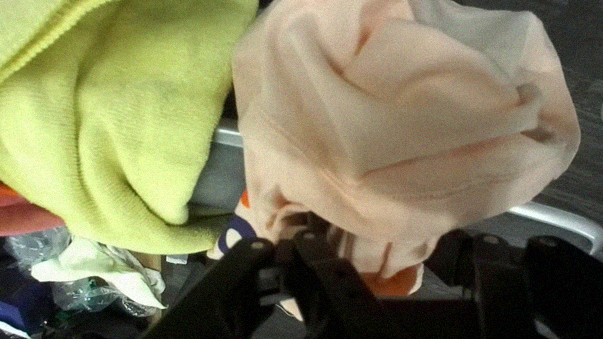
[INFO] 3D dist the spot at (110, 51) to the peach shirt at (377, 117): 0.140 metres.
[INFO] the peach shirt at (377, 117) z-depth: 0.125 metres.
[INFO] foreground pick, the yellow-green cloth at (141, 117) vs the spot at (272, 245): The spot at (272, 245).
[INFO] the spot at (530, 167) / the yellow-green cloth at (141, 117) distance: 0.163 metres.
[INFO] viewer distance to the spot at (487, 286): 0.091 metres.
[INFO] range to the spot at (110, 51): 0.174 metres.
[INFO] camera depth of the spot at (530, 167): 0.130 metres.
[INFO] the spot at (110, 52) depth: 0.174 metres.
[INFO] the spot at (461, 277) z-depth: 0.123 metres.
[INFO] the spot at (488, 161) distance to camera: 0.125 metres.
